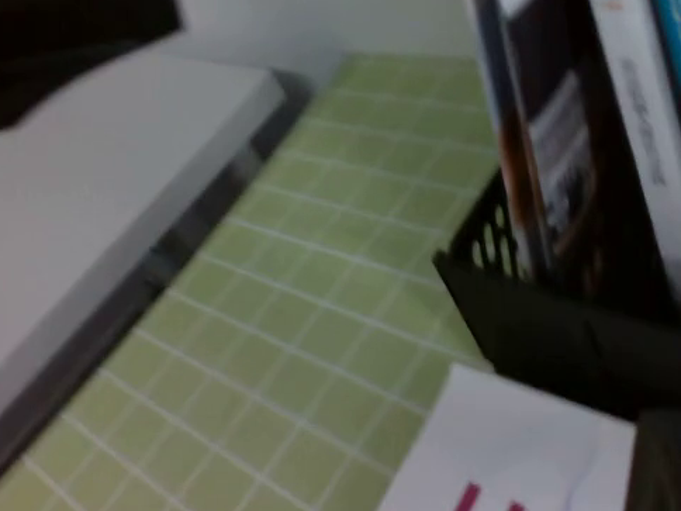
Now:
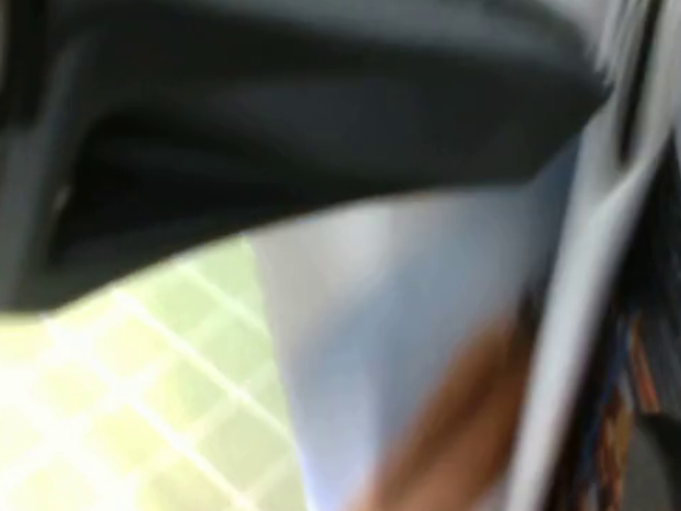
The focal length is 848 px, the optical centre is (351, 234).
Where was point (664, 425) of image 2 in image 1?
on the gripper
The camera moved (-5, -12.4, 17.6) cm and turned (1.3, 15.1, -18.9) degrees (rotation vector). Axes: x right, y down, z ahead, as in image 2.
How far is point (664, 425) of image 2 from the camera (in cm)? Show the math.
In image 1: it moves with the camera, so can't triangulate
Estimated depth ≈ 10.7 cm
